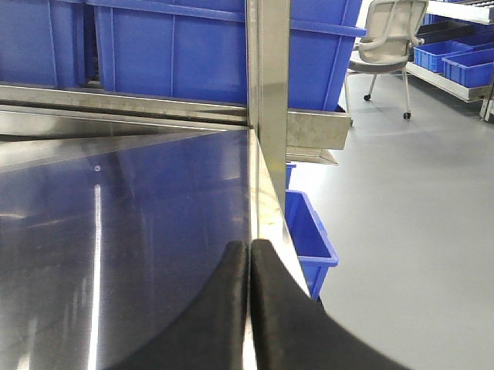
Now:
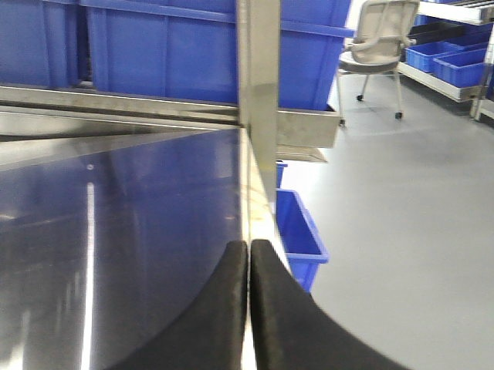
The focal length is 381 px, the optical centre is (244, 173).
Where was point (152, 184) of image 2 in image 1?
[160, 186]
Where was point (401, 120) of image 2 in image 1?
[409, 120]
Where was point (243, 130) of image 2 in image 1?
[252, 131]
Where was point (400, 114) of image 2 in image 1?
[408, 114]
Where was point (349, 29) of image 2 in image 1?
[360, 29]
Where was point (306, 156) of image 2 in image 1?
[315, 158]
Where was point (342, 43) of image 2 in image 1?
[353, 42]
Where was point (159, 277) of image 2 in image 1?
[168, 283]
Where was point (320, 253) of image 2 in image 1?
[330, 256]
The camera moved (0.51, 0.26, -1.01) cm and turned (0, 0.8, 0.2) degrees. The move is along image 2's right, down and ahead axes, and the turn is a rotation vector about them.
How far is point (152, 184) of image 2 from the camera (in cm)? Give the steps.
In image 1: (160, 186)
Lens distortion: small
With the camera's turn undone = (160, 186) rotated by (0, -0.8, -0.2) degrees = (154, 186)
Parallax in x = 154 - 152 = 2 px, too small to triangulate
Depth by eye ≈ 47.5 cm
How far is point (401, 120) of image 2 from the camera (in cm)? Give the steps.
In image 1: (409, 120)
Lens distortion: small
With the camera's turn undone = (409, 120) rotated by (0, -0.8, -0.2) degrees = (403, 120)
Parallax in x = 403 - 401 = 2 px, too small to triangulate
Depth by eye ≈ 287.0 cm
